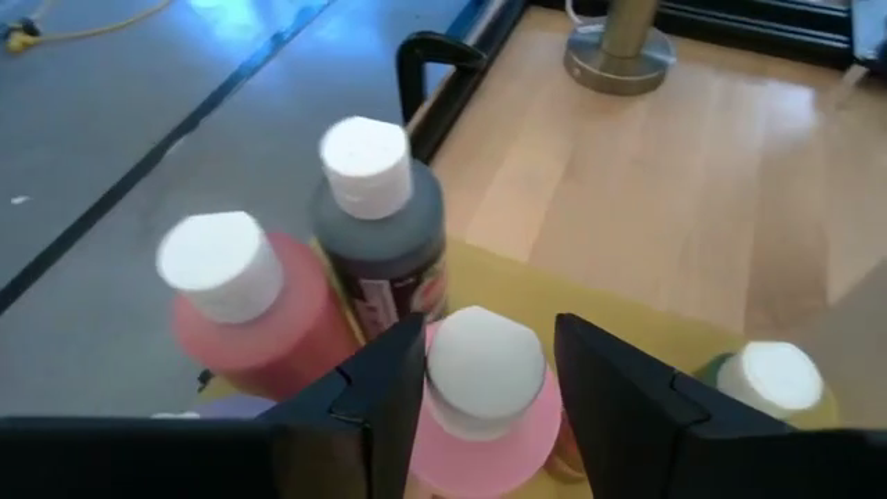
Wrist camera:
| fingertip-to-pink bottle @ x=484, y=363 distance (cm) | 2 |
